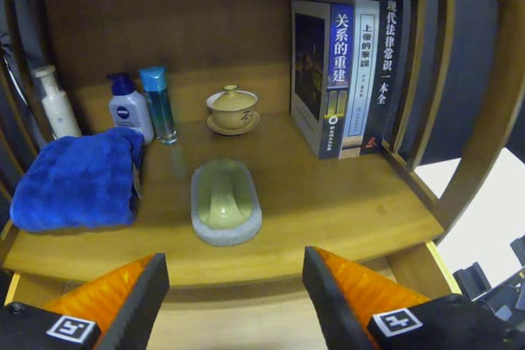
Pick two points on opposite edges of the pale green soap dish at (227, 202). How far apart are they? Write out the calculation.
Physical size ≈ 6.9 cm
Edge pixels: (191, 206), (259, 198)
Apparent size = √((259 − 191)² + (206 − 198)²) = 68 px
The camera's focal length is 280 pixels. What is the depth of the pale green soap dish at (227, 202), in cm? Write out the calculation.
Distance from the camera = focal length × physical size / apparent size = 280 × 6.9 / 68 = 28.4 cm
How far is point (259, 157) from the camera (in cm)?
40.0
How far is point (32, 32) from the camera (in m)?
0.327
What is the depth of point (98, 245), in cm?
26.6
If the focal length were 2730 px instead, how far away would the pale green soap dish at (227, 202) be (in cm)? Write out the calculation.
Distance from the camera = focal length × physical size / apparent size = 2730 × 6.9 / 68 = 277.0 cm
